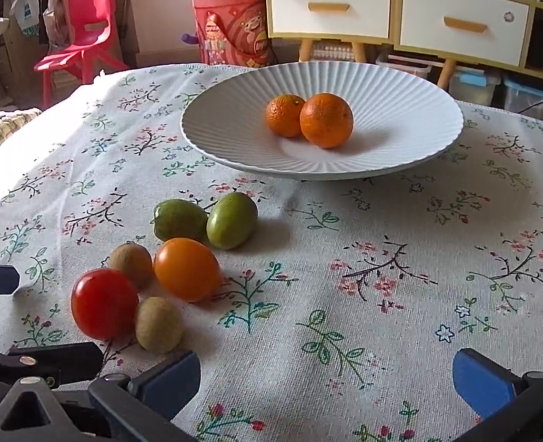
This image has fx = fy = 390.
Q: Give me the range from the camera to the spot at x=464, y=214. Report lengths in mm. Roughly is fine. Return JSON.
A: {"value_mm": 236}
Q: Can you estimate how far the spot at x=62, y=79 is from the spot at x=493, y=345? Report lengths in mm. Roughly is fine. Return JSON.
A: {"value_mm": 1797}
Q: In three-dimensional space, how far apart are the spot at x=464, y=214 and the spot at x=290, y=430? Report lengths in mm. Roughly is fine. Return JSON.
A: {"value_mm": 178}
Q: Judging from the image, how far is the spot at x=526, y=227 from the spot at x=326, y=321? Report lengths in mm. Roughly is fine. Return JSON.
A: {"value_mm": 156}
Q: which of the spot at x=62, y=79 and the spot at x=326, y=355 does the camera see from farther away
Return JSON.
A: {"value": "spot at x=62, y=79"}
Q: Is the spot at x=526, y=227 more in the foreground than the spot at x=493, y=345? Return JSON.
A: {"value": false}
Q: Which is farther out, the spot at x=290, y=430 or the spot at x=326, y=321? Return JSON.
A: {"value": "spot at x=326, y=321"}
